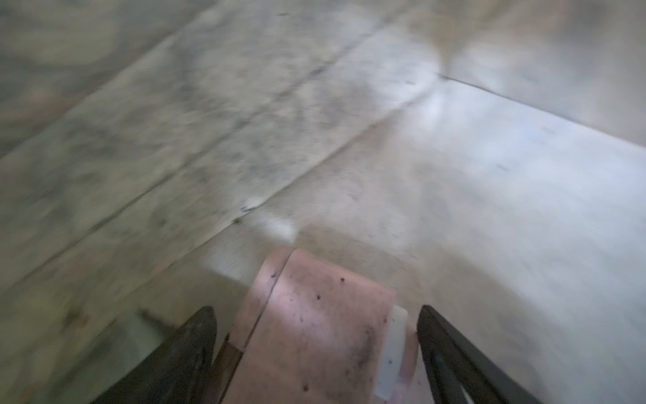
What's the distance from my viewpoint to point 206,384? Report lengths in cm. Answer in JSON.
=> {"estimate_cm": 9}
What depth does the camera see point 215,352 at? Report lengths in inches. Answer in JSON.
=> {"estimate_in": 5}
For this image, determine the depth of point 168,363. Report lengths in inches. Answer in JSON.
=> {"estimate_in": 3}
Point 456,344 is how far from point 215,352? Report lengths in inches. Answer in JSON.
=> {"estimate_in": 5}
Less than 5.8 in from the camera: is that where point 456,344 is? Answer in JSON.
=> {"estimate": true}
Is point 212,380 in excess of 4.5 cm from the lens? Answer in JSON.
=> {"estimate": true}
